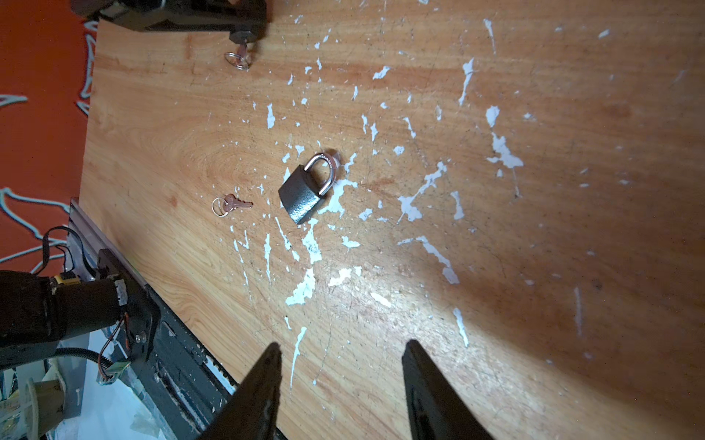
Q1. To point my fingers straight at the small padlock, up or down in my image?
A1. up

Q2. depth from camera for the small padlock
Use centimetres.
A2. 17.9 centimeters

Q3. To grab the small padlock, do I steer left or right?
A3. left

